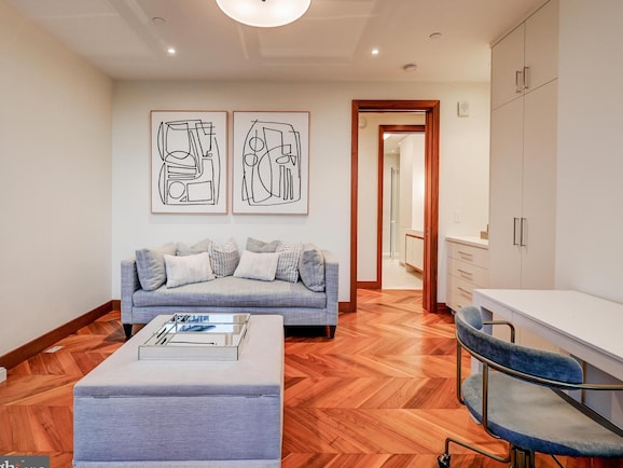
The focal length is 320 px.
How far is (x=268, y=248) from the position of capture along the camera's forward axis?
11.1 feet

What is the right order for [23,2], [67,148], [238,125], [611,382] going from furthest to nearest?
[238,125], [67,148], [23,2], [611,382]

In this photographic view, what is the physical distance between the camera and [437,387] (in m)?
2.15

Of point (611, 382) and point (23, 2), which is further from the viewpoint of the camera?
point (23, 2)

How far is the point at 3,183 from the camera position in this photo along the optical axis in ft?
7.24

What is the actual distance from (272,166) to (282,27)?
1.41 m

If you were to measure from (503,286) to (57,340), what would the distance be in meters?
3.74

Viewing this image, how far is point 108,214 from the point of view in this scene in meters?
3.52

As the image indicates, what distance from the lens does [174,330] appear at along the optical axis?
1.82 meters

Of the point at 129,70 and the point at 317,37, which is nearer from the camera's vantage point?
the point at 317,37

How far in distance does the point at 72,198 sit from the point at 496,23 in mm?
3863

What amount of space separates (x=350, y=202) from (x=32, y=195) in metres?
2.85

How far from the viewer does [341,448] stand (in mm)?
1596

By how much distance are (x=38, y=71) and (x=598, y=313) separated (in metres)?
3.93

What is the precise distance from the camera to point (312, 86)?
11.6 ft

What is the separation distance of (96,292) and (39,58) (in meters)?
2.18

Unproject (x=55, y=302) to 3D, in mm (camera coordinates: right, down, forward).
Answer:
(-2207, 584, 2765)

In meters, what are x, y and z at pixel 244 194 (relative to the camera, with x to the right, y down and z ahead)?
(-0.75, -0.45, 3.55)

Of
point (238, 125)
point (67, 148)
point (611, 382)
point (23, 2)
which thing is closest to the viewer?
point (611, 382)

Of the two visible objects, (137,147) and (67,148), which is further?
(137,147)

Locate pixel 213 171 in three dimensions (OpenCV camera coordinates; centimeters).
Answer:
(-108, -69, 352)

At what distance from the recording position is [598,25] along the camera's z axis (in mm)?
1607

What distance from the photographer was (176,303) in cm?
282
